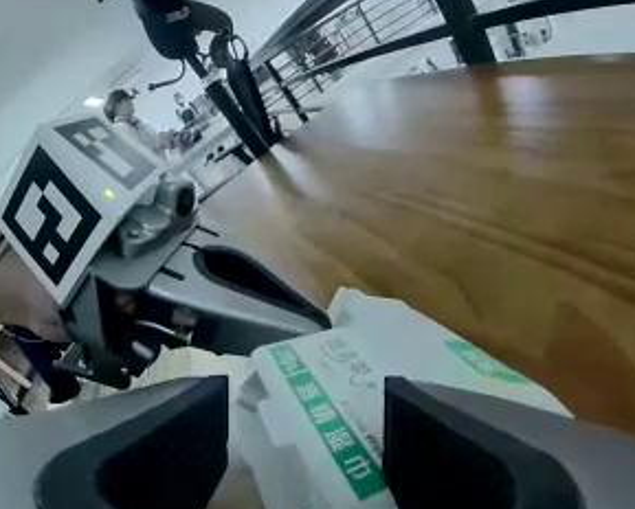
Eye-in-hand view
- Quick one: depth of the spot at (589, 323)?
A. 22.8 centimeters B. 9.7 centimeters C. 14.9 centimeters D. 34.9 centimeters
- C. 14.9 centimeters
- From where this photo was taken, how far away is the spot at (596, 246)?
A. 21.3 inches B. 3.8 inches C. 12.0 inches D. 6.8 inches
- D. 6.8 inches
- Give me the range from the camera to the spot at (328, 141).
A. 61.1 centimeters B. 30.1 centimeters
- A. 61.1 centimeters
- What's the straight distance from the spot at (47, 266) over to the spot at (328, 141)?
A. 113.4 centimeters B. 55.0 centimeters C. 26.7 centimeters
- B. 55.0 centimeters
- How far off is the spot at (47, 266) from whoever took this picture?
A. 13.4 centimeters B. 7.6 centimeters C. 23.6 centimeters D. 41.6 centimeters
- A. 13.4 centimeters
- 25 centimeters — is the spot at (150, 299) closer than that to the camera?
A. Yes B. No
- A. Yes
